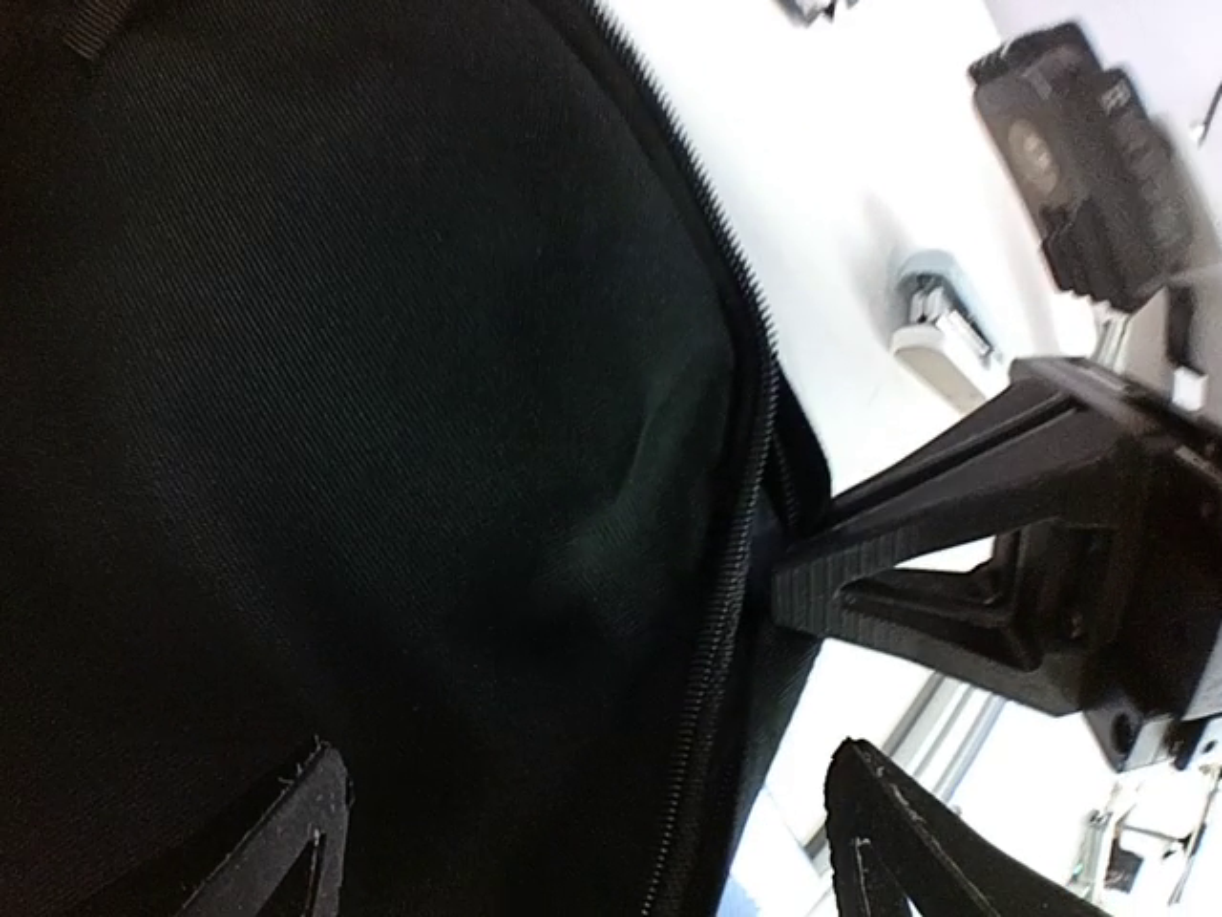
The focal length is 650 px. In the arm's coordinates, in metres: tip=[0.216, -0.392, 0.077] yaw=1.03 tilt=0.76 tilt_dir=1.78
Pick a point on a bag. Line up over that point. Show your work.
Bag: pixel (409, 449)
Where the gripper would land: (473, 694)
Offset right in the image ≈ -0.014 m
Offset up in the image ≈ 0.052 m
Image right, in the arm's axes = (cos(yaw), sin(yaw)) = (cos(1.03), sin(1.03)) = (0.515, 0.857)
Image up, in the arm's axes = (-sin(yaw), cos(yaw)) = (-0.857, 0.515)
Move = offset right × image right + offset up × image up = -0.014 × (0.515, 0.857) + 0.052 × (-0.857, 0.515) = (-0.052, 0.015) m
Target = tip + move = (0.216, -0.392) + (-0.052, 0.015) = (0.164, -0.377) m
Distance to move = √((-0.052)² + 0.015²) = 0.054 m
Already lined up (within 0.02 m)? 0.054 ≥ 0.02, so no
